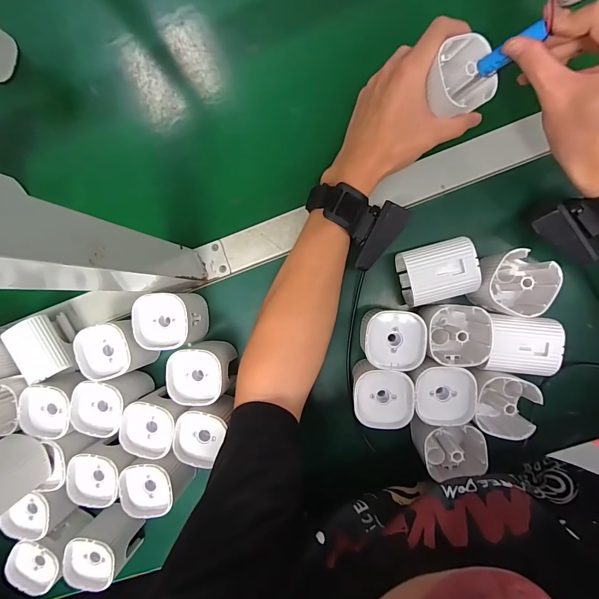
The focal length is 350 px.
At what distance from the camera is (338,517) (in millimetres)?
270

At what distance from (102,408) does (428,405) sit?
0.324 m

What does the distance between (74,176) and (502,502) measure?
21.37 inches

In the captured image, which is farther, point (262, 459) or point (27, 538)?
point (27, 538)

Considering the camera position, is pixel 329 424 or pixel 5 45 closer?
pixel 329 424

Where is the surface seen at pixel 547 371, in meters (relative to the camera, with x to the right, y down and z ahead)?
(0.228, 0.066, 0.316)

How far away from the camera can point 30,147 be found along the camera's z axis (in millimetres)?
428

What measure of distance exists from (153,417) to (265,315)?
0.158m

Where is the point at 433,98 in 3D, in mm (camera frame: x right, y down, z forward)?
(115, -171, 306)

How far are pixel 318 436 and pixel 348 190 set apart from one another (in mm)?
238

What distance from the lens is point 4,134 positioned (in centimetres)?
43.1

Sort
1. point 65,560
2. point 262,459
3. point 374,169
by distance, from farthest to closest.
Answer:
point 65,560 > point 374,169 > point 262,459

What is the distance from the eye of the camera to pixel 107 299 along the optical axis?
406mm

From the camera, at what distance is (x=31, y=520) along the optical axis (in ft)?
1.208

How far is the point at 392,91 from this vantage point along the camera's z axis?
0.299m

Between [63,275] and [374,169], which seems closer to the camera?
[374,169]

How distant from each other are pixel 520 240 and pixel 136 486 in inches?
18.09

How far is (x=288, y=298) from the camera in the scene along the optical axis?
32.5 cm

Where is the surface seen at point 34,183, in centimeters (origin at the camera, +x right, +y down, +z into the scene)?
(-30.9, -13.5, 41.9)

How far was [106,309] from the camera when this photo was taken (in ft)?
1.338

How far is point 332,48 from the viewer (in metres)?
0.386

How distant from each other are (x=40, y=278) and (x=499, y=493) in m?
0.453

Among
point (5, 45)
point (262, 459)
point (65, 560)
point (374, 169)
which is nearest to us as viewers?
point (262, 459)
